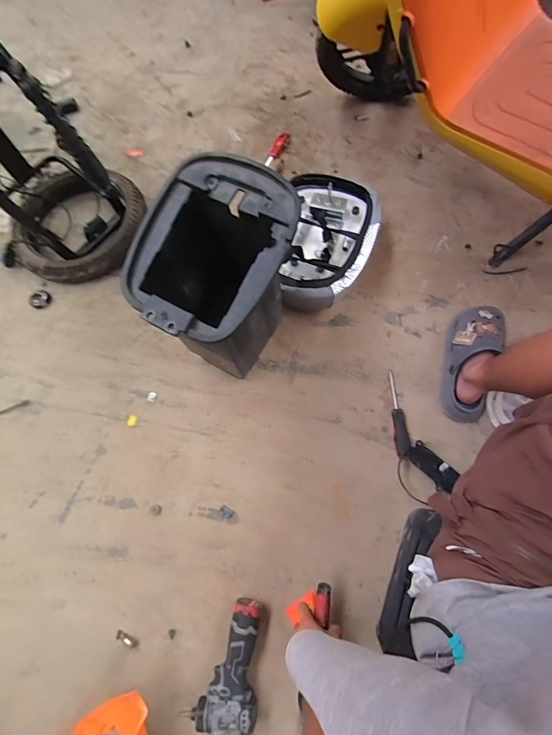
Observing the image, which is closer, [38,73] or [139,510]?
[139,510]

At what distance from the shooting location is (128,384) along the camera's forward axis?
0.860m

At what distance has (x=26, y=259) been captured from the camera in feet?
3.049

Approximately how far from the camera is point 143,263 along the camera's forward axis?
0.599 metres

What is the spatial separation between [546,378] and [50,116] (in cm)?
105.0

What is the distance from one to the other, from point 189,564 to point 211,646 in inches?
5.86

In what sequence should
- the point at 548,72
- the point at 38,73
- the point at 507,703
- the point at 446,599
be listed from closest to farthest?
the point at 507,703 < the point at 446,599 < the point at 548,72 < the point at 38,73

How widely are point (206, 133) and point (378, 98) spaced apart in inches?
21.67

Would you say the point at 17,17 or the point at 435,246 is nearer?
the point at 435,246

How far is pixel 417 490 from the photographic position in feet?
2.361

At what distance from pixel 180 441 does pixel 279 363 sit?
291 mm

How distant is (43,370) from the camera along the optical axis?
886 mm

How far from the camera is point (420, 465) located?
0.720m

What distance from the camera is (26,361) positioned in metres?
0.901

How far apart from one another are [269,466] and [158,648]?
396 mm

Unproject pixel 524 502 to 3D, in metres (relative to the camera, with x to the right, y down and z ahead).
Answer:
(0.266, 0.145, 0.369)

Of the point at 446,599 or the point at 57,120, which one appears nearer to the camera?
the point at 446,599

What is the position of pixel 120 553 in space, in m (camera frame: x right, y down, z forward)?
(-0.325, 0.389, 0.742)

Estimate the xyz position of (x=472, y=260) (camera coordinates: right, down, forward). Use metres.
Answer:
(0.507, -0.277, 0.892)

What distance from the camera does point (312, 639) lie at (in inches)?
12.14

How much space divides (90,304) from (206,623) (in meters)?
0.793

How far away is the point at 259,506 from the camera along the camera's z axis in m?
0.741

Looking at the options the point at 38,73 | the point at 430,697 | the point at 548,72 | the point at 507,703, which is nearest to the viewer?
the point at 430,697
